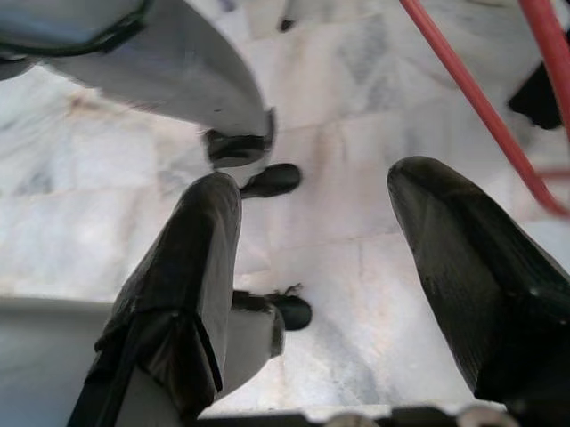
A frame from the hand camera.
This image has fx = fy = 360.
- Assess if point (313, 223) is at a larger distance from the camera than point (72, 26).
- yes
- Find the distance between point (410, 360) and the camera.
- 663 mm
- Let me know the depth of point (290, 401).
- 691 mm
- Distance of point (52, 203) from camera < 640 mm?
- no
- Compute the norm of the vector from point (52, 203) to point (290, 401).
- 802 mm
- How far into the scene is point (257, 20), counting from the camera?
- 1005 mm
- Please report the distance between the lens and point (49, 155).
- 1030 mm
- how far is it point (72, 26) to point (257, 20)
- 878 mm
